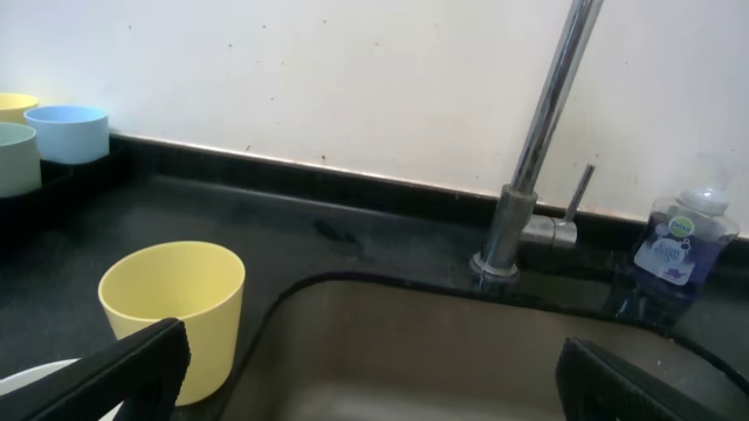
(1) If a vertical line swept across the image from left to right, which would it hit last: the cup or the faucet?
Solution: the faucet
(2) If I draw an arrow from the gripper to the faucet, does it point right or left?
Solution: right
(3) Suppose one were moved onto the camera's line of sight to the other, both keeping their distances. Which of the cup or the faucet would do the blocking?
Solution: the cup
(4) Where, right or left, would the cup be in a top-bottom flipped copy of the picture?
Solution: left
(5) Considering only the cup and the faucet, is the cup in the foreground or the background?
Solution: the foreground
